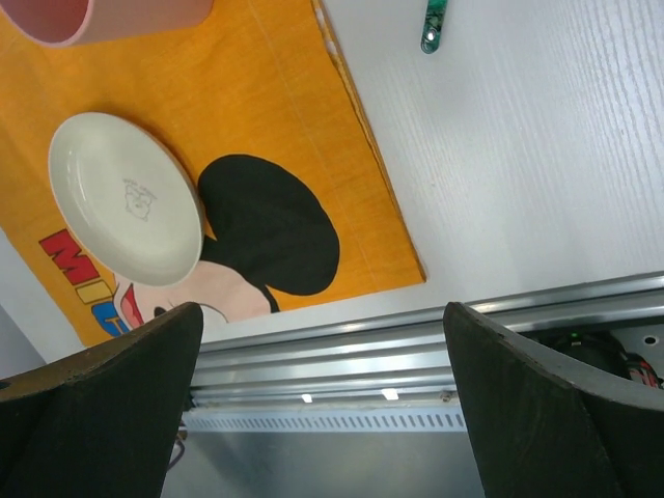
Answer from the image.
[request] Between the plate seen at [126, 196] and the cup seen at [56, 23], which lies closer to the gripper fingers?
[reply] cup
